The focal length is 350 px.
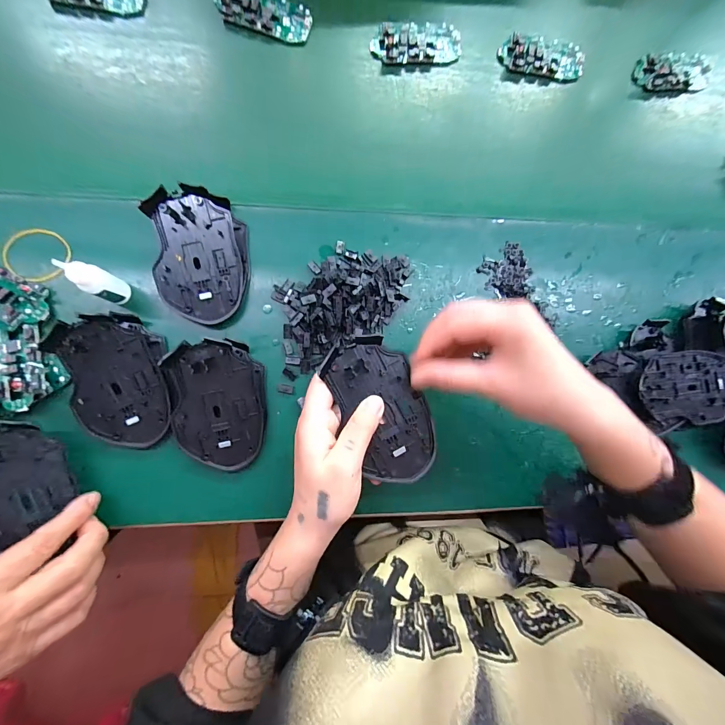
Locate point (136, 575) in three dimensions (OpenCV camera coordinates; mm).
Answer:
(-745, 704, 1159)

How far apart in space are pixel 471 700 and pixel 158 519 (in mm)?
275

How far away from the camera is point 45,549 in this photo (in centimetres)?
25.1

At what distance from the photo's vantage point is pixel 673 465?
0.241 m

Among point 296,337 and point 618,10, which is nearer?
point 296,337

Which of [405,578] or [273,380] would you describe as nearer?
[405,578]

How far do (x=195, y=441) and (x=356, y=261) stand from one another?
0.223 m

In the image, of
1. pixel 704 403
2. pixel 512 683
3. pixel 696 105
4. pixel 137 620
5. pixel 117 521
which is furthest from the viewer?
pixel 137 620

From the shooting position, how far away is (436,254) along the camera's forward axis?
14.14 inches

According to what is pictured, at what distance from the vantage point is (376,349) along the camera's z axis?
0.281m

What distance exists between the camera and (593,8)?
56.4cm

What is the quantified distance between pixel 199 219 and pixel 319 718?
35.9cm

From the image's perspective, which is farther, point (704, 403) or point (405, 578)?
point (704, 403)

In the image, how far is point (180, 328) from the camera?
34.7cm

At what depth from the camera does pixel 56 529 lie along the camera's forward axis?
0.260 metres

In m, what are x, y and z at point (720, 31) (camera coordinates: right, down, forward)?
(0.483, -0.447, 0.474)

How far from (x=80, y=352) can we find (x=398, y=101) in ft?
1.300

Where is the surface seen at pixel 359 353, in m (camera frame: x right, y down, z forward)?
(-0.002, -0.007, 0.279)

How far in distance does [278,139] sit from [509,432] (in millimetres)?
387

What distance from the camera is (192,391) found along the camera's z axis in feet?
1.002

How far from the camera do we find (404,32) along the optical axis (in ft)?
1.247

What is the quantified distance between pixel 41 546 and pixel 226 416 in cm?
15.0

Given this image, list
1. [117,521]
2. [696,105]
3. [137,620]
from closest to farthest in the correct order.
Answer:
[117,521], [696,105], [137,620]
